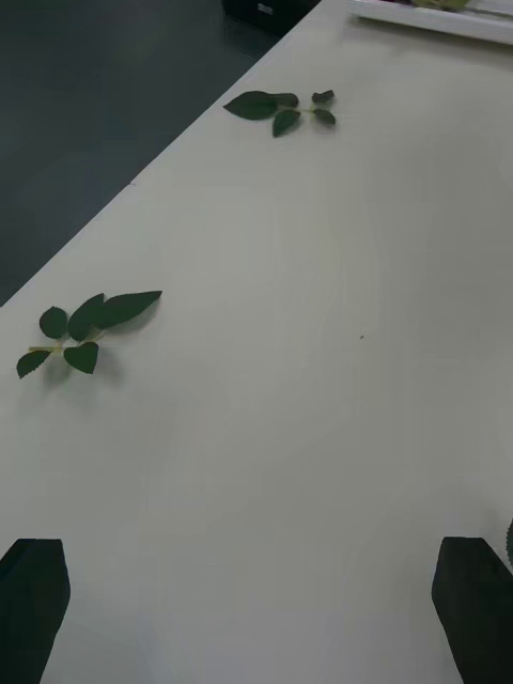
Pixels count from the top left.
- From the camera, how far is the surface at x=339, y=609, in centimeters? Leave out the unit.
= 32
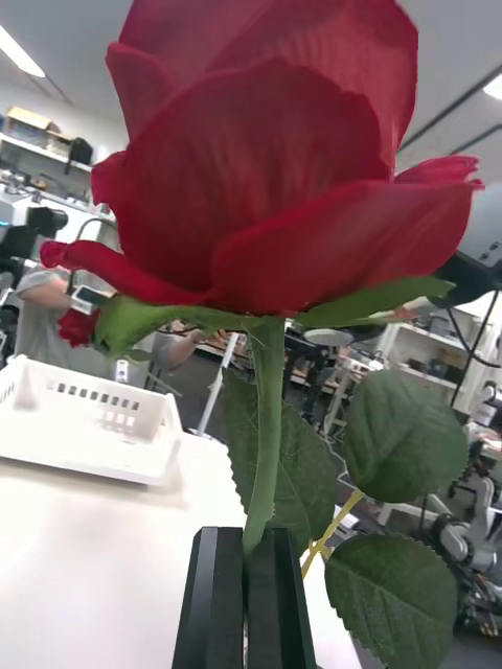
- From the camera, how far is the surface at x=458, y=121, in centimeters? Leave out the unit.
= 319
